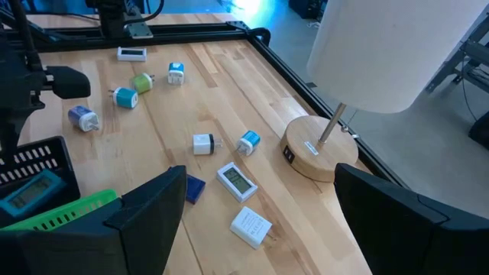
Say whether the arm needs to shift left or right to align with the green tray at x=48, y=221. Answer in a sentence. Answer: Aligning the TCP with the green tray requires a shift to the left.
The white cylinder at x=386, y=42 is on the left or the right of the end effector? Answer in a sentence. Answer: The side of the gripper that the white cylinder at x=386, y=42 is on is the right.
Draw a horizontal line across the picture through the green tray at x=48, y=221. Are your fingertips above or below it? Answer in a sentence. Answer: In the picture, the fingertips are above the green tray at x=48, y=221.
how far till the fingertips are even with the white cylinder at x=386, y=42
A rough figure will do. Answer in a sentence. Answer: Along where the gripper points, the separation between its tips and the white cylinder at x=386, y=42 is 18 cm.
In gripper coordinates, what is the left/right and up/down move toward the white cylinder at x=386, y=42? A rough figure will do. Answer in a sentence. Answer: To line the gripper up with the white cylinder at x=386, y=42 in its own frame, it should move 14 cm right and 6 cm up.
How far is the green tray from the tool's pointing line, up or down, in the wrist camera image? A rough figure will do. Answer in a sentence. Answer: To bring the jaws onto the green tray vertically in the wrist view, the gripper should travel 13 cm down.
